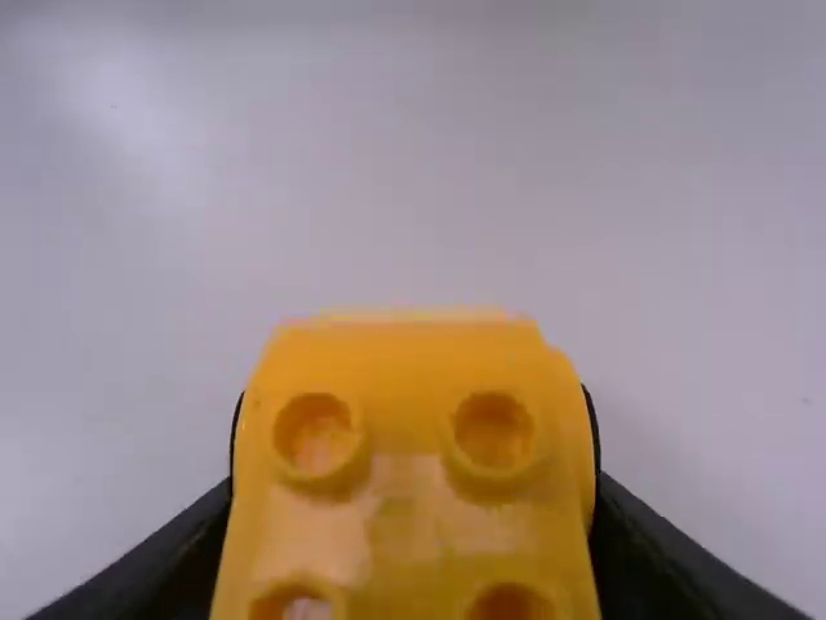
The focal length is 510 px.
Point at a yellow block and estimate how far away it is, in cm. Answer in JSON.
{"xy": [414, 452], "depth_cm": 6.3}
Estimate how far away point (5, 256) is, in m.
0.146
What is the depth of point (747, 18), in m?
0.215
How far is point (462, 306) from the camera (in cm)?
13.1
